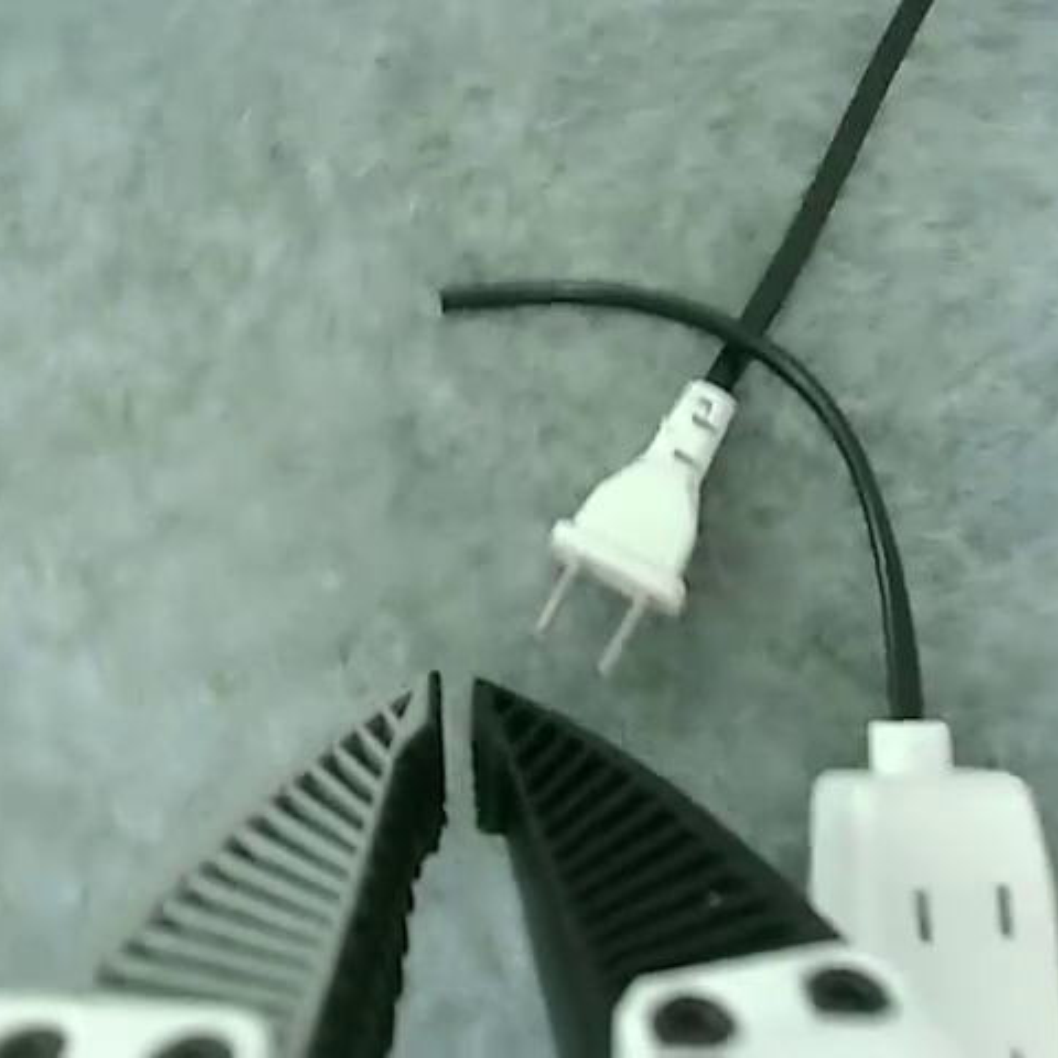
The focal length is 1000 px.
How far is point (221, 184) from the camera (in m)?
0.182
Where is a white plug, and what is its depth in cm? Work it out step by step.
Position in the image: (631, 534)
Endpoints: (583, 509), (696, 538)
Size in the image = √((696 - 583)² + (538 - 509)²) = 117 px
Physical size ≈ 1.8 cm
Depth = focal length · physical size / size in the image = 1000 · 1.8 / 117 = 15.4 cm
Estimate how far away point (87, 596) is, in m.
0.169
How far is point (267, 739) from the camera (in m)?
0.162
